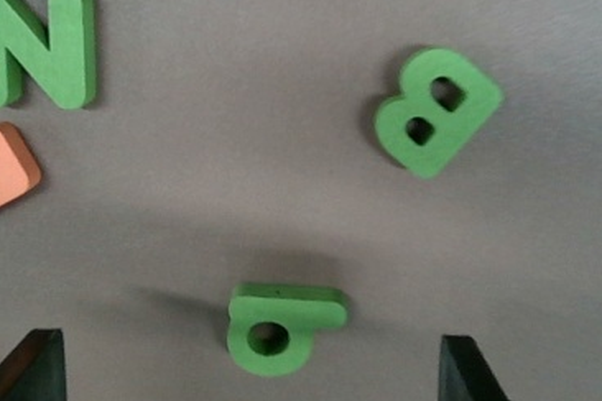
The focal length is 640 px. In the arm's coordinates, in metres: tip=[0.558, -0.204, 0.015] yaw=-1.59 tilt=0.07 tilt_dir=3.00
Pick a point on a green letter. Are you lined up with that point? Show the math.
Green letter: at (12, 43)
Spot straight below the gripper: (256, 337)
Error right in the picture ≈ -0.061 m
Error up in the picture ≈ 0.084 m
Picture right, in the arm's axes = (cos(yaw), sin(yaw)) = (cos(-1.59), sin(-1.59)) = (-0.019, -1.000)
Picture up, in the arm's axes = (-sin(yaw), cos(yaw)) = (1.000, -0.019)
Move = error right × picture right + error up × picture up = -0.061 × (-0.019, -1.000) + 0.084 × (1.000, -0.019) = (0.085, 0.059) m
New position = tip + move = (0.558, -0.204) + (0.085, 0.059) = (0.643, -0.145) m
Length of the move = √(0.085² + 0.059²) = 0.103 m
Lined up (within 0.02 m)? 0.103 ≥ 0.02, so no
